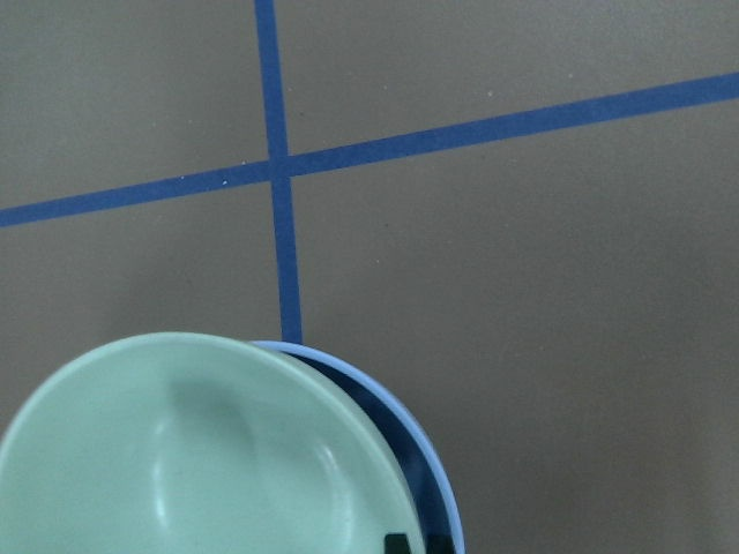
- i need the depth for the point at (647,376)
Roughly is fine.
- ~8 in.
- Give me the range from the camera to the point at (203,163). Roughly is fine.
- ~10 in.
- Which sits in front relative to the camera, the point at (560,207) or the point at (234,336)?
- The point at (560,207).
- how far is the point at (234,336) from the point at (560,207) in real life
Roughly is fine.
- ~6 in.
